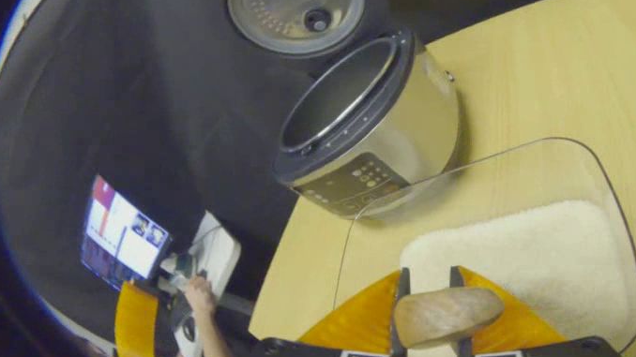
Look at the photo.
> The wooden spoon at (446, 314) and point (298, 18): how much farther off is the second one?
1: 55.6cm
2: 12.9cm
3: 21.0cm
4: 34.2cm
4
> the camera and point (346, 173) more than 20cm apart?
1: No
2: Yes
2
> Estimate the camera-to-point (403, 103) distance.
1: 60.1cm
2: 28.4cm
2
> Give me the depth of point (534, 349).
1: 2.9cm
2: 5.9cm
2
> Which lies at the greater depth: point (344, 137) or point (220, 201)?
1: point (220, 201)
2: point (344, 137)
1
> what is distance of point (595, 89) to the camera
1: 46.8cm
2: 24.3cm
2
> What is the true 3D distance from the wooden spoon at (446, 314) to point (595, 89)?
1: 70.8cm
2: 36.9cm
2
